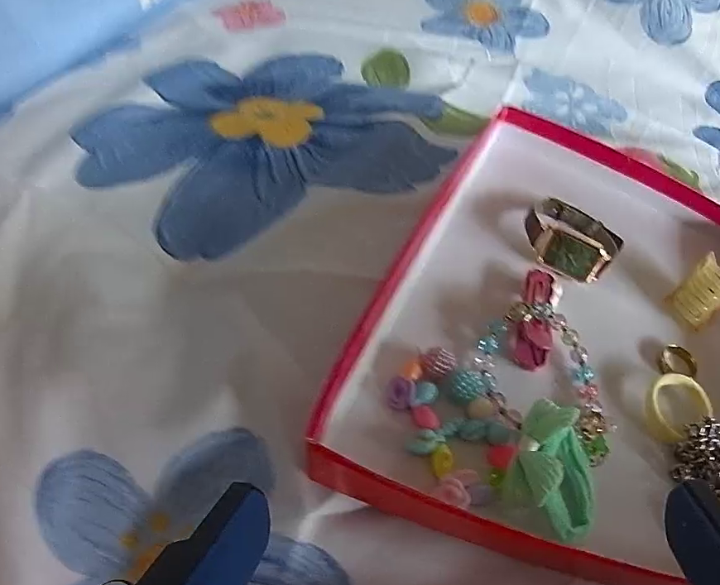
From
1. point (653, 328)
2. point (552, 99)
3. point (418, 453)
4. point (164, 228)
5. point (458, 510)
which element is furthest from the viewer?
point (552, 99)

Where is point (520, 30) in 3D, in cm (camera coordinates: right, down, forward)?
(16.7, -30.7, 51.2)

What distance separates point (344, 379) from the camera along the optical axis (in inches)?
7.12

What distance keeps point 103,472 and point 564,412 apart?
189 mm

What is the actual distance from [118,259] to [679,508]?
0.277 metres

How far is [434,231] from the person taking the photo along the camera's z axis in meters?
0.261

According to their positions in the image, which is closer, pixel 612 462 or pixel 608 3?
pixel 612 462

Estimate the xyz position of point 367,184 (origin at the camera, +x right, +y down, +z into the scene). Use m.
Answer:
(0.003, -0.064, 0.300)

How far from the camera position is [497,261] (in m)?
0.259

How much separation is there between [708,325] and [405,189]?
0.200 meters

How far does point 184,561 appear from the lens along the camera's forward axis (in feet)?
0.254

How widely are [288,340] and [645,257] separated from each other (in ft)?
0.730

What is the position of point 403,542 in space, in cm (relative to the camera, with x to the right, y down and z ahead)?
(1.2, 8.5, 15.9)

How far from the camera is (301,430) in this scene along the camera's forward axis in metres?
0.190

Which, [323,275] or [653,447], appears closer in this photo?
[653,447]

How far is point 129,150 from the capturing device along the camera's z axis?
0.324m

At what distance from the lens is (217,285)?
249mm

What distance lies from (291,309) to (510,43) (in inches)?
17.45

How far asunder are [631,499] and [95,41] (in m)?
0.576

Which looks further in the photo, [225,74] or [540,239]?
[225,74]

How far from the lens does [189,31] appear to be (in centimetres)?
47.3

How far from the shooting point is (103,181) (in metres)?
0.302

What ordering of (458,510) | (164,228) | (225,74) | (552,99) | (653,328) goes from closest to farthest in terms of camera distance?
(458,510)
(653,328)
(164,228)
(225,74)
(552,99)
